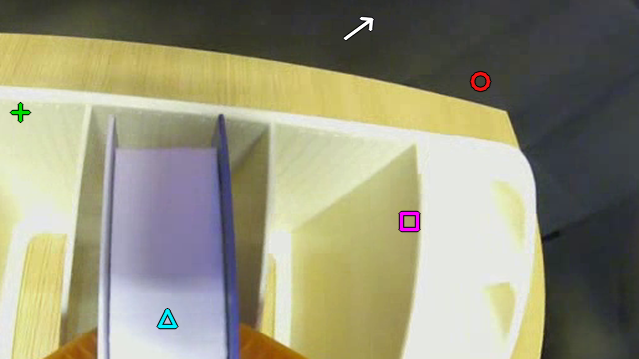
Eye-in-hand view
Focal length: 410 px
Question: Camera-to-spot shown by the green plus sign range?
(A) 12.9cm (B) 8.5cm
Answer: (A)

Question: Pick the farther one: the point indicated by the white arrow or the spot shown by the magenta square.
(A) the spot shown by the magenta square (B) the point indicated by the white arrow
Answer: (B)

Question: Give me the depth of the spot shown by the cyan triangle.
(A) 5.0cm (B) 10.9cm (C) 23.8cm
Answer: (B)

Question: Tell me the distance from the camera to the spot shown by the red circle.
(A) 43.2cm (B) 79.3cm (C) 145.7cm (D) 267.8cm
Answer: (A)

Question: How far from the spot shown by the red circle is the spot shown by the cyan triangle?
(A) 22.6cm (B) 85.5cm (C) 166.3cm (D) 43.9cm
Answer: (D)

